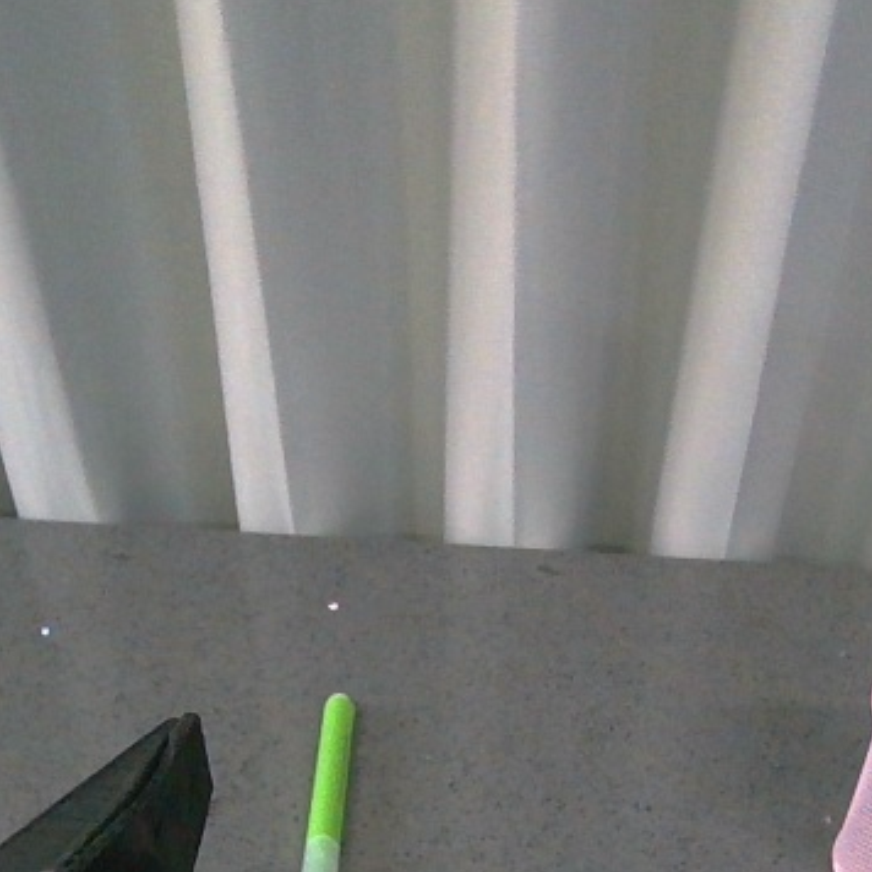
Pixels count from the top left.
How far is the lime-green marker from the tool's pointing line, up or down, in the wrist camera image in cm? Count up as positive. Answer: -25.8
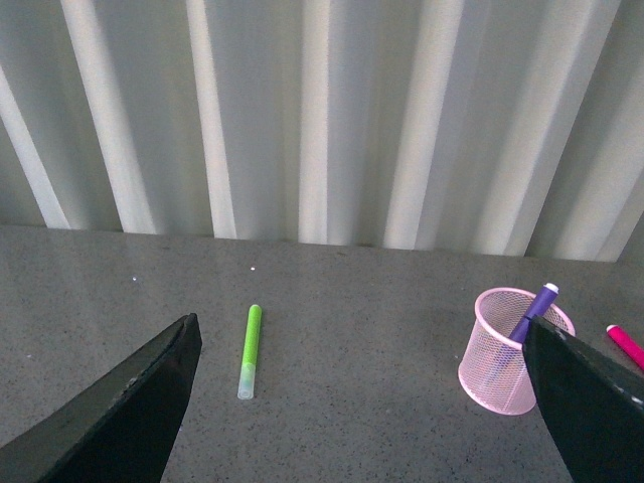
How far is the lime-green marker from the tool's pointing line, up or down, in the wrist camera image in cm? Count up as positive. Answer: -25.8
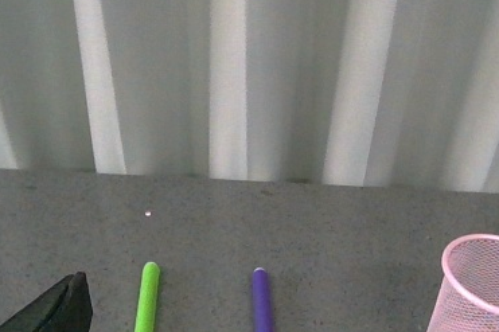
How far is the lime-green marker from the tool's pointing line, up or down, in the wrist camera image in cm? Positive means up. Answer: -25.6
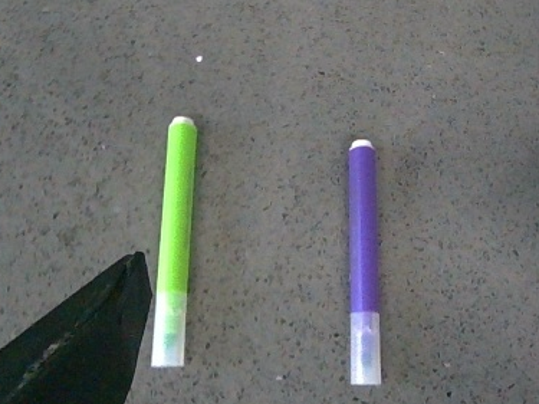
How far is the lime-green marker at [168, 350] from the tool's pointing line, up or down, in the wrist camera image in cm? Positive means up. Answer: -15.0
